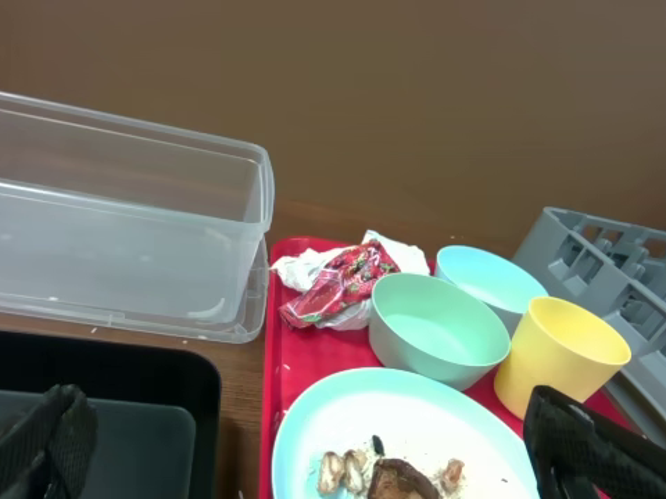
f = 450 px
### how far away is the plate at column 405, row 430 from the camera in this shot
0.312 m

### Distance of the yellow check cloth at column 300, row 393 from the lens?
Yellow check cloth not found

